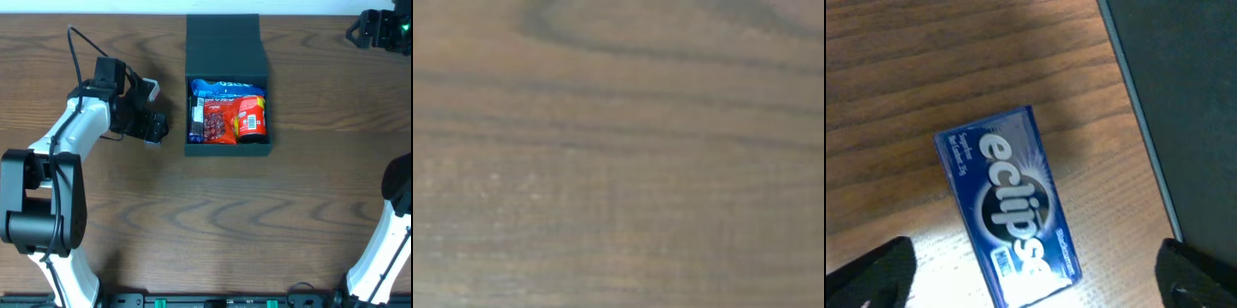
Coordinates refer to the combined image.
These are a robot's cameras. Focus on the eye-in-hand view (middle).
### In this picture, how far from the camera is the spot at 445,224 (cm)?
32.3 cm.

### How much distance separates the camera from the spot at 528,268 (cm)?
31.6 cm.

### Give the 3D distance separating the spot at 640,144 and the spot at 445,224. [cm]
10.5 cm.

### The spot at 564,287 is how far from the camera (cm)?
31.3 cm.

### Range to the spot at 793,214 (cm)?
30.9 cm.

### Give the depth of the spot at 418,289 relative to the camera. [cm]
31.9 cm.

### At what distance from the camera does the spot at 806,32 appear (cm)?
32.3 cm.

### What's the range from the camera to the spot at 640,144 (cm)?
32.1 cm.

